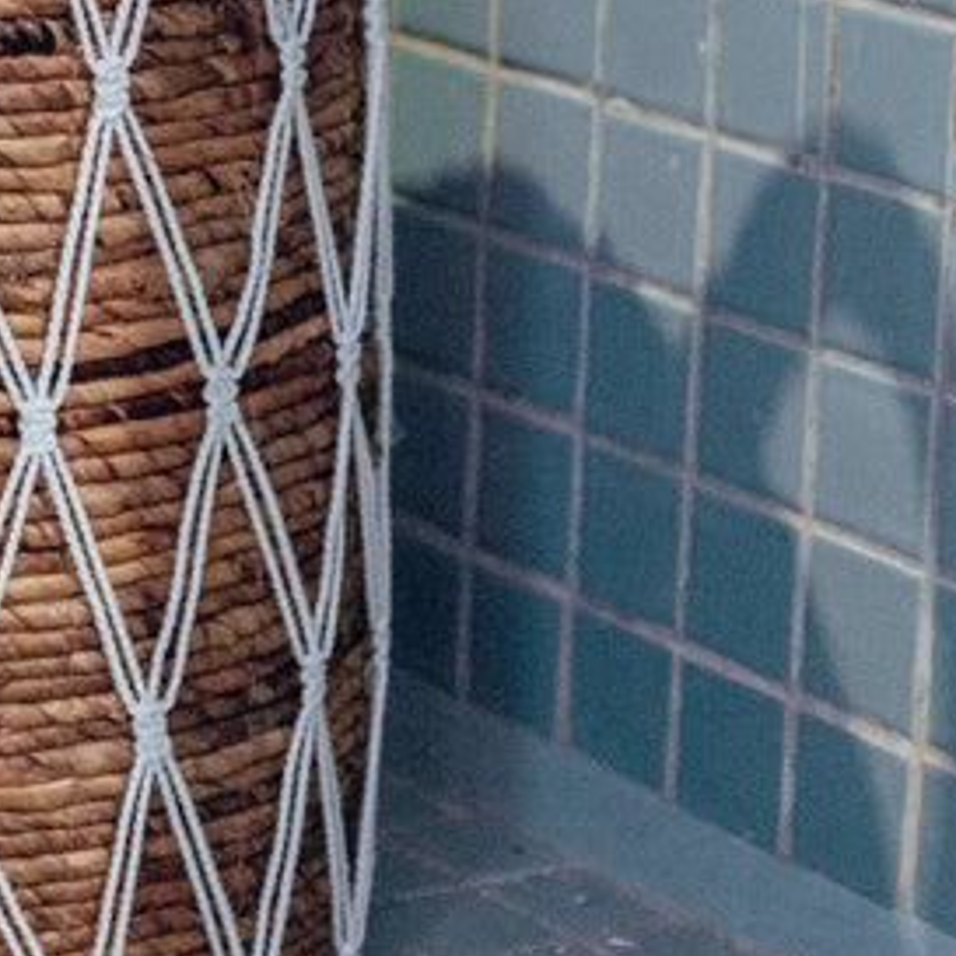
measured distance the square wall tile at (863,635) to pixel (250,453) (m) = 0.19
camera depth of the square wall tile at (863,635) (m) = 1.93
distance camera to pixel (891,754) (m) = 1.92
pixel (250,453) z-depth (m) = 1.87
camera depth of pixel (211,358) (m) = 1.86
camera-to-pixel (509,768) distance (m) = 2.06
